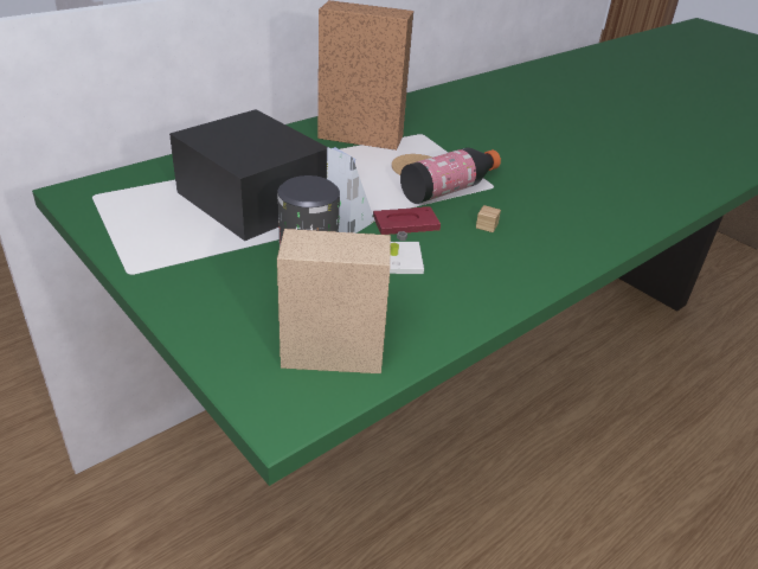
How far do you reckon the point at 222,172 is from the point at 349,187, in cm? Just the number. 17
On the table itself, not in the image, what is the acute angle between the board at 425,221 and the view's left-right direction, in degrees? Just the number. 14
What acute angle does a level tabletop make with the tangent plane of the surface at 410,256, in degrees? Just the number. 0
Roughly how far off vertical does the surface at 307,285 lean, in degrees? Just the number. 0
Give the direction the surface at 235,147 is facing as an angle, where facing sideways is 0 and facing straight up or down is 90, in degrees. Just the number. 90
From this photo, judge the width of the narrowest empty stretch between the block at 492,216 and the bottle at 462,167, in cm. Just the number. 6
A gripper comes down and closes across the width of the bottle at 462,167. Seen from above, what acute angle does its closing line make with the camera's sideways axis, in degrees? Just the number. 51
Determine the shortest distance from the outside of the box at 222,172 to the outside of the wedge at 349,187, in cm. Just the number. 3
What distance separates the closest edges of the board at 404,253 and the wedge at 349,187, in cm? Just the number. 5
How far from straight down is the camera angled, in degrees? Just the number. 54
